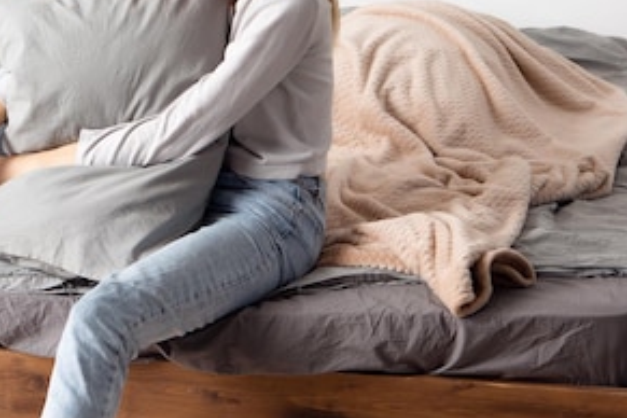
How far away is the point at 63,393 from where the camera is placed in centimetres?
236

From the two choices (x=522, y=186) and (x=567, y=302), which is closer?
(x=567, y=302)

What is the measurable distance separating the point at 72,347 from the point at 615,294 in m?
0.87

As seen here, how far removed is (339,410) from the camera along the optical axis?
2641 millimetres

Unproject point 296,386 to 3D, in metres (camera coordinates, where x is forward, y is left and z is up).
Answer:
(2.64, 0.03, -0.28)

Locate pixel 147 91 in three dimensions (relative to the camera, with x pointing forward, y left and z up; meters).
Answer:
(2.79, 0.27, 0.19)

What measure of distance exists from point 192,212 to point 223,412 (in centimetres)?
32

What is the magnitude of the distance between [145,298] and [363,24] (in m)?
1.31

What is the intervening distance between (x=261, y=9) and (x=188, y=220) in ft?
1.17

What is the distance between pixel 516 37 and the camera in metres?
3.74

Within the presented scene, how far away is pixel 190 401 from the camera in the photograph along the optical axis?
267cm

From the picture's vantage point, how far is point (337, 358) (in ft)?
8.59

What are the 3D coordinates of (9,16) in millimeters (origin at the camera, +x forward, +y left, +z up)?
(2911, 526, 334)

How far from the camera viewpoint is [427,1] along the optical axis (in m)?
3.73

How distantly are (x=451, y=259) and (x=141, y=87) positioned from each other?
59 cm

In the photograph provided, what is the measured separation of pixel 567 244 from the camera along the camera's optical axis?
9.50 ft

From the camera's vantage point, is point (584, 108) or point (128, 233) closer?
point (128, 233)

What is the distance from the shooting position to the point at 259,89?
8.62 feet

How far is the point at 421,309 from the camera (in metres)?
2.62

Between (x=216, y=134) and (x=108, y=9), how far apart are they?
0.35 meters

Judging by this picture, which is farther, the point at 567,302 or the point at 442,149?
the point at 442,149
